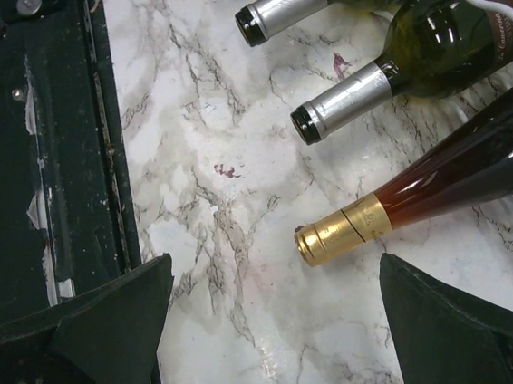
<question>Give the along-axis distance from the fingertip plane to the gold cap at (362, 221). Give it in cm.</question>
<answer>6.7 cm</answer>
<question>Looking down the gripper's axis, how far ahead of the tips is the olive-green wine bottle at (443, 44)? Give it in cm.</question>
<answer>15.0 cm</answer>
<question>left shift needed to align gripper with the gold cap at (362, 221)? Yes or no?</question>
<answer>No</answer>
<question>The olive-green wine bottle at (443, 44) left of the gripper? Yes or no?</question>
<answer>No</answer>
